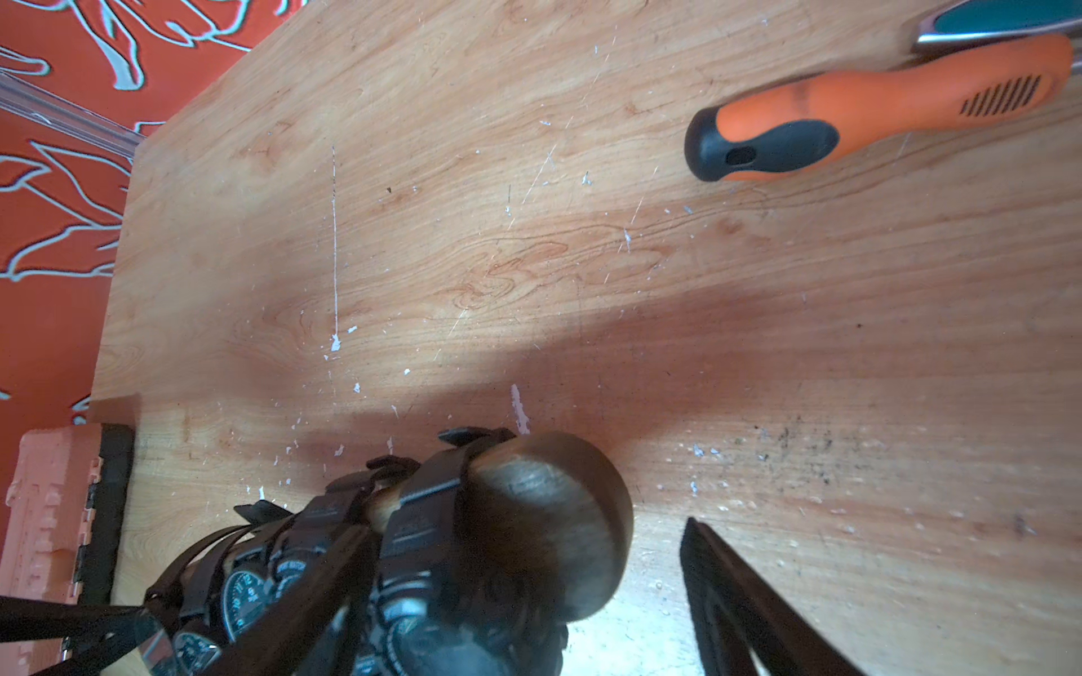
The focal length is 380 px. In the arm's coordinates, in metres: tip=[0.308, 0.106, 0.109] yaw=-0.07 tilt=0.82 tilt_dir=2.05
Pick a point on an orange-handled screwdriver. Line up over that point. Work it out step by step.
Orange-handled screwdriver: pixel (798, 125)
Going straight down, the gripper lands at: (631, 487)
Offset right in the image ≈ 0.077 m
Offset up in the image ≈ 0.130 m
Image right, in the arm's axes = (cos(yaw), sin(yaw)) = (cos(-0.07), sin(-0.07)) = (0.998, -0.070)
Image up, in the arm's axes = (-sin(yaw), cos(yaw)) = (0.070, 0.998)
Move = offset right · image right + offset up · image up = 0.077 · (0.998, -0.070) + 0.130 · (0.070, 0.998) = (0.086, 0.124) m
Target = tip + move = (0.308, 0.106) + (0.086, 0.124) = (0.394, 0.230) m
Length of the move = √(0.086² + 0.124²) = 0.151 m
Lined up before moving (within 0.02 m)? 0.151 ≥ 0.02, so no
